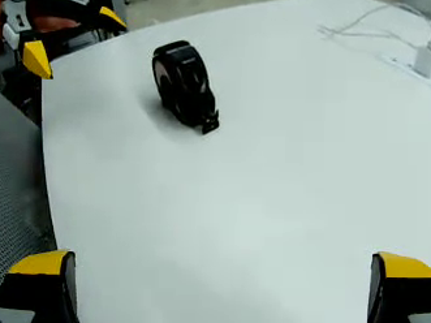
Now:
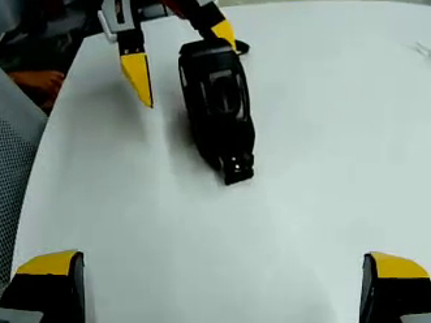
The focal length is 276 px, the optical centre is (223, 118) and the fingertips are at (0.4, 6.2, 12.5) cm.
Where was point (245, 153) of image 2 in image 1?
[210, 112]
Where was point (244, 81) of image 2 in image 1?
[202, 65]
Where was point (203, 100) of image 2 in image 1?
[180, 79]
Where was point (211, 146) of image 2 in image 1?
[187, 110]
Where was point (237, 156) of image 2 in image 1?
[206, 115]
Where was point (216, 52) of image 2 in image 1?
[183, 48]
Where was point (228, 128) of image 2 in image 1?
[196, 98]
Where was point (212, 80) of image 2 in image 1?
[184, 64]
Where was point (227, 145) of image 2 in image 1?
[198, 107]
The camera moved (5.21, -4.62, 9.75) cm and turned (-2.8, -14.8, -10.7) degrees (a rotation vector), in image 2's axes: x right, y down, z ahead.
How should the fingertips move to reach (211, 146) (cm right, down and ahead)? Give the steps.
In image 1: (187, 110)
Lens distortion: small
With the camera's turn undone = (187, 110) rotated by (2.8, 14.8, 10.7) degrees = (262, 97)
Parallax in x = 262 − 211 = 51 px
Pixels from centre = 262 − 223 = 39 px
Depth = (focal length × move right − pixels from centre × move ahead) ÷ parallax = (276 × 5.21 − 39 × 9.75) ÷ 51 = (1437.96 − 380.25) ÷ 51 = 1057.71 ÷ 51 = 20.7 cm
Right of the camera = (x − centre x) × depth ÷ focal length = (211 − 223) × 20.7 ÷ 276 = -0.9 cm
Down from the camera = (y − centre y) × depth ÷ focal length = (146 − 118) × 20.7 ÷ 276 = 2.1 cm
From the fingertips = (right, down, depth) − fingertips = (-0.9, 2.1, 20.7) − (0.4, 6.2, 12.5) = (-1.3, -4.1, 8.2) cm
Between the fingers? no
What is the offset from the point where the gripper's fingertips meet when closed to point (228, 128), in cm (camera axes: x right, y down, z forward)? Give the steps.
In image 1: (196, 98)
Lens distortion: small
With the camera's turn undone = (196, 98) rotated by (2.8, 14.8, 10.7) degrees = (273, 86)
Parallax in x = 273 − 228 = 45 px
Pixels from centre = 273 − 223 = 50 px
Depth = (focal length × move right − pixels from centre × move ahead) ÷ parallax = (276 × 5.21 − 50 × 9.75) ÷ 45 = (1437.96 − 487.5) ÷ 45 = 950.46 ÷ 45 = 21.1 cm
Right of the camera = (x − centre x) × depth ÷ focal length = (228 − 223) × 21.1 ÷ 276 = 0.4 cm
Down from the camera = (y − centre y) × depth ÷ focal length = (128 − 118) × 21.1 ÷ 276 = 0.8 cm
From the fingertips = (right, down, depth) − fingertips = (0.4, 0.8, 21.1) − (0.4, 6.2, 12.5) = (0.0, -5.4, 8.6) cm
Between the fingers? no
